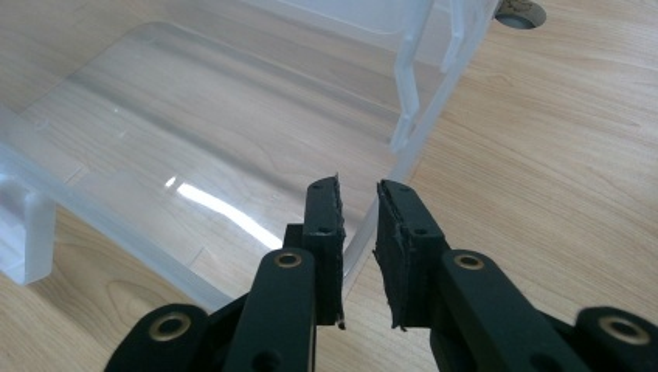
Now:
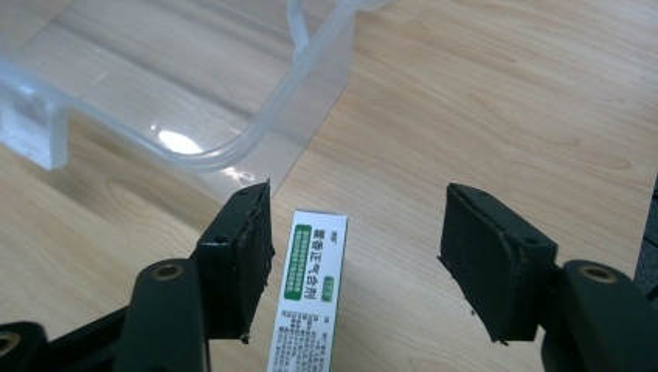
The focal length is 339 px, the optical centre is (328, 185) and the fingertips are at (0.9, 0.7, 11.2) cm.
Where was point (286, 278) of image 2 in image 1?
out of view
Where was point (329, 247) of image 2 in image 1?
out of view
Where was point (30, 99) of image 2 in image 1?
[4, 189]
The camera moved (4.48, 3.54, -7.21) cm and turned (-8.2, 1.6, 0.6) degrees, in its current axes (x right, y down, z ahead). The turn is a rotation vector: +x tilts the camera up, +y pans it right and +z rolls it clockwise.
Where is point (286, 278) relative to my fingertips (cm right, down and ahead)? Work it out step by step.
In image 1: out of view, so can't triangulate
Depth by eye ≈ 16.0 cm
Right of the camera = (x - centre x) × depth / focal length = (286 - 328) × 16.0 / 339 = -2.0 cm
Down from the camera = (y - centre y) × depth / focal length = (278 - 185) × 16.0 / 339 = 4.4 cm
Offset = (right, down, depth) - fingertips = (-2.0, 4.4, 16.0) - (0.9, 0.7, 11.2) = (-2.9, 3.7, 4.8) cm
Between the fingers? no
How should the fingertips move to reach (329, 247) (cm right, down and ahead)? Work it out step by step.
In image 1: out of view, so can't triangulate
Depth by eye ≈ 16.3 cm
Right of the camera = (x - centre x) × depth / focal length = (329 - 328) × 16.3 / 339 = 0.0 cm
Down from the camera = (y - centre y) × depth / focal length = (247 - 185) × 16.3 / 339 = 3.0 cm
Offset = (right, down, depth) - fingertips = (0.0, 3.0, 16.3) - (0.9, 0.7, 11.2) = (-0.9, 2.3, 5.1) cm
Between the fingers? no
